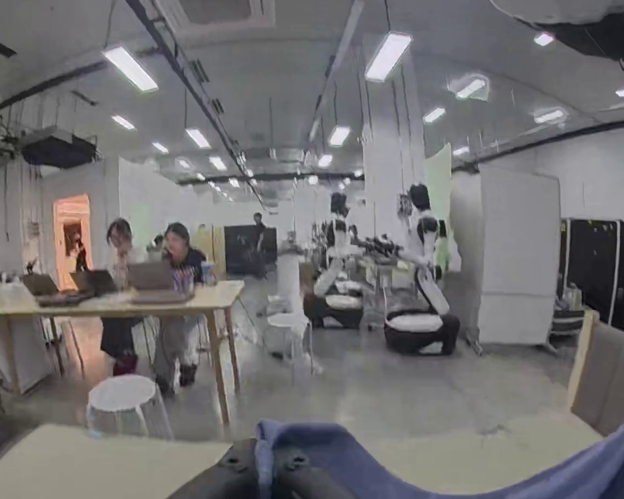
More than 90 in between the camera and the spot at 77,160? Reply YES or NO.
YES
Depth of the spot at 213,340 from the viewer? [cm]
The camera is 153.1 cm from the spot at 213,340.
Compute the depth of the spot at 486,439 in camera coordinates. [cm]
76.9 cm from the camera.
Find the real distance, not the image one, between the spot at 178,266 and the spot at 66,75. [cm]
The distance is about 379.6 cm.
